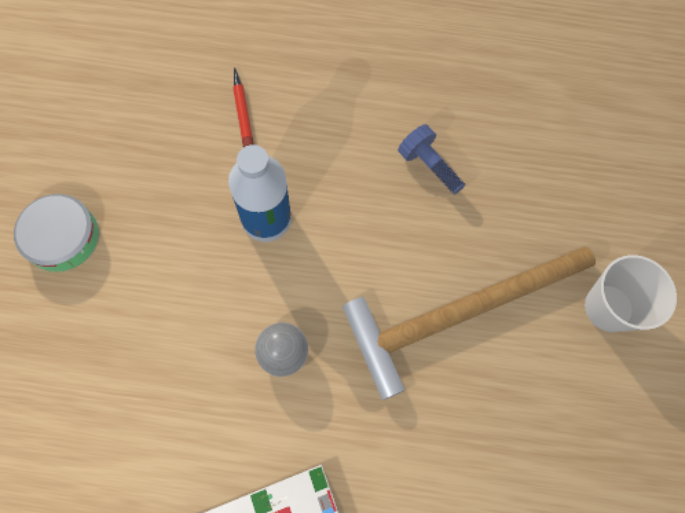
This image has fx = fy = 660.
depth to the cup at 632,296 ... 75.6 cm.
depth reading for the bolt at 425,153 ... 78.1 cm.
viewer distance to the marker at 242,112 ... 81.2 cm.
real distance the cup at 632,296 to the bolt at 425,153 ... 28.9 cm.
